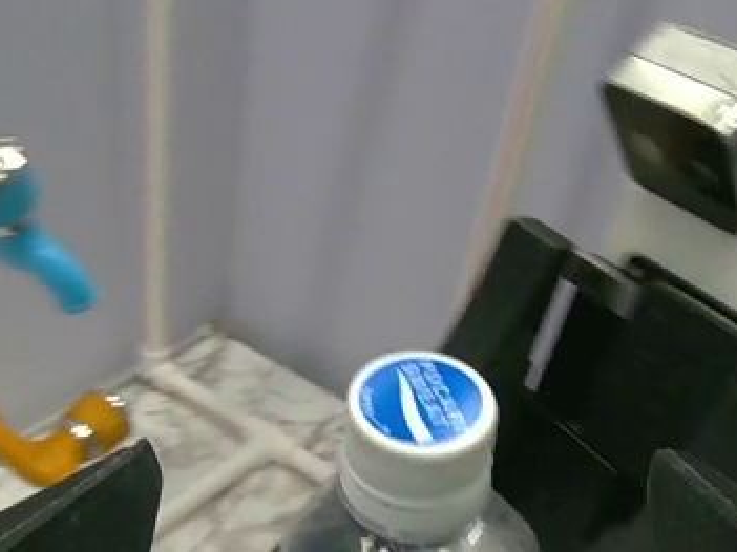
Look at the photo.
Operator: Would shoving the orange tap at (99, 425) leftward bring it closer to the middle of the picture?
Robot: no
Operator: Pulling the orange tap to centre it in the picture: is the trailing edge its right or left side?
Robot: left
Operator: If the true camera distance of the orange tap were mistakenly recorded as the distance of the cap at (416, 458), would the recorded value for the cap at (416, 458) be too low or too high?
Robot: too high
